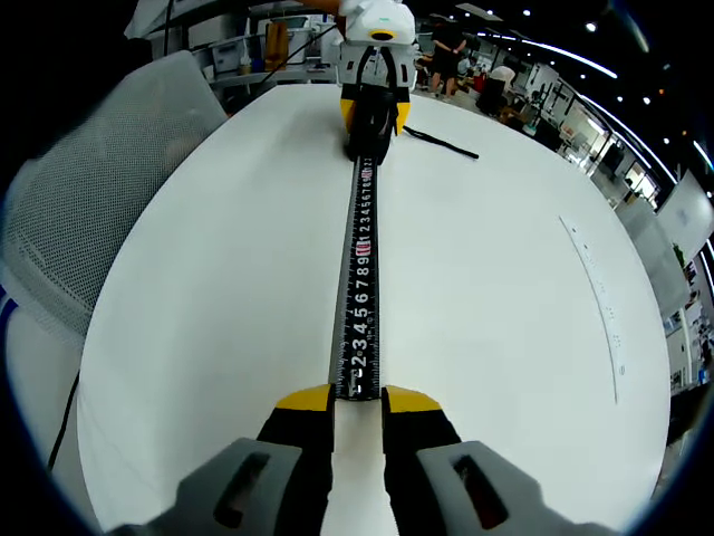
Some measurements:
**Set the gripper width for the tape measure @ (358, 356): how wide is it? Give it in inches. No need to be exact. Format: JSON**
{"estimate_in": 1}

